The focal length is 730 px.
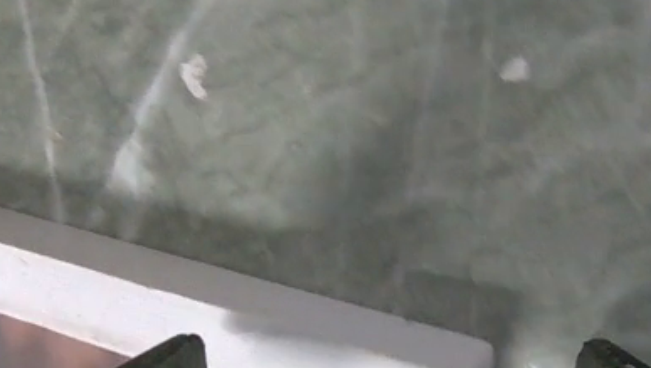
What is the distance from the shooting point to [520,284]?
0.149 metres

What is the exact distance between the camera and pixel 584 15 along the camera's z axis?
5.30 inches

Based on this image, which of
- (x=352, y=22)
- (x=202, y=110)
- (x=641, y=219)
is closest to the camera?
(x=641, y=219)

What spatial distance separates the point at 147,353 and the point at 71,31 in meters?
0.094

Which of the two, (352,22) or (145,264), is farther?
(145,264)

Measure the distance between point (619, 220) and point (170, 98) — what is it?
0.108m

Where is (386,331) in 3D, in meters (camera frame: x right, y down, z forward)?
(0.014, 0.033, 0.161)

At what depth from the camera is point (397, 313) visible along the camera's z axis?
16.5 centimetres

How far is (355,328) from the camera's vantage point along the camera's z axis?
162 mm

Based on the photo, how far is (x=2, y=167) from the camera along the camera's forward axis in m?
0.217

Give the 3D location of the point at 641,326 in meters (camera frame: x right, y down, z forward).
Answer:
(0.064, 0.029, 0.138)

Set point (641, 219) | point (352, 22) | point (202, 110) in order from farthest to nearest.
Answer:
point (202, 110), point (352, 22), point (641, 219)

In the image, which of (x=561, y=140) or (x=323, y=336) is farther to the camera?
(x=323, y=336)

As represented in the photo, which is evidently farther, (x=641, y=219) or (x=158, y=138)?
(x=158, y=138)

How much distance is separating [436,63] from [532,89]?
2.1cm

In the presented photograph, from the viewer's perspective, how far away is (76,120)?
0.656 ft

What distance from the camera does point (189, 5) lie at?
0.177 m

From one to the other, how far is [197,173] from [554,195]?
8.7 centimetres

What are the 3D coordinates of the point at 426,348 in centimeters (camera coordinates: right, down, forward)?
(2.2, 3.6, 15.4)

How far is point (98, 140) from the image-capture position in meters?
0.198

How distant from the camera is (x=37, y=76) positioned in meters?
0.203

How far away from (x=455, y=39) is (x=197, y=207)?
0.254 ft
